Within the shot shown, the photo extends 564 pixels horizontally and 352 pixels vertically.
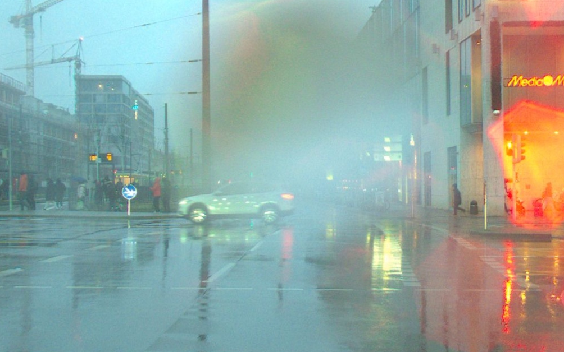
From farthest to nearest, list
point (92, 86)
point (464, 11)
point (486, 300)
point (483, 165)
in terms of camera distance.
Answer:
point (464, 11), point (483, 165), point (486, 300), point (92, 86)

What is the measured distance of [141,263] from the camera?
3949 cm

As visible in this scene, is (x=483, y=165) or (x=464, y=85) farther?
(x=464, y=85)

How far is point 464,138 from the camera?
167 feet

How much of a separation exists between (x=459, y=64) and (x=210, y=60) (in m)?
14.5

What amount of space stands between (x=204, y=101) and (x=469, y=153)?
50.8 feet

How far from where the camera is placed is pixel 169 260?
3926 cm

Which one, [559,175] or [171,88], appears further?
[559,175]

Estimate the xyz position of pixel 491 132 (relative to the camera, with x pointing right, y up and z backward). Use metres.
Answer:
(10.47, 2.10, -44.92)

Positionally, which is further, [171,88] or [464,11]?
[464,11]

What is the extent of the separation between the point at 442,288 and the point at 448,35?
14.8 metres

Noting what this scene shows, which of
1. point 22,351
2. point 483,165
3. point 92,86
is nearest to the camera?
point 22,351

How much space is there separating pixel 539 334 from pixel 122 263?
103ft

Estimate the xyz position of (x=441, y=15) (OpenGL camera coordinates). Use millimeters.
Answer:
(9807, 9433, -55389)

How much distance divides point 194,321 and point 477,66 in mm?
40717

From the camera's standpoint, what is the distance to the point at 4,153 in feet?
151

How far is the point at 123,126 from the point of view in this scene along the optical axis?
39411 millimetres

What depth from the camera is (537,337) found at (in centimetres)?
891

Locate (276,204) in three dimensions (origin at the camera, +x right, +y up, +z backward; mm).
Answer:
(-189, -1036, -34052)

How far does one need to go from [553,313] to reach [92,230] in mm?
30556

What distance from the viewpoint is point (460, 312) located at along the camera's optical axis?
50797mm

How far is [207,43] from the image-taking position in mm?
45856

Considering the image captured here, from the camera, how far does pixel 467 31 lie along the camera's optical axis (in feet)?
161
